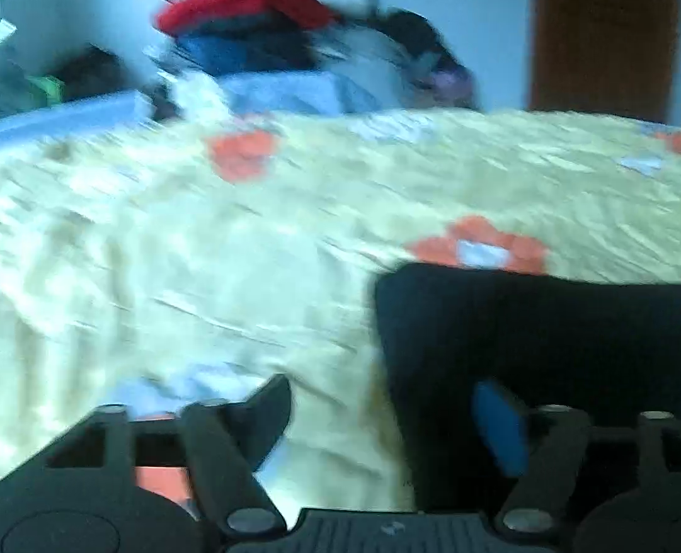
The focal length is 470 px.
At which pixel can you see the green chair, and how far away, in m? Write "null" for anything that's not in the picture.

null

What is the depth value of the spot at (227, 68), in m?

1.494

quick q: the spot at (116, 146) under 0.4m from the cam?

No

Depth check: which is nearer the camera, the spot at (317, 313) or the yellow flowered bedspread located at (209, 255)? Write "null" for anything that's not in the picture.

spot at (317, 313)

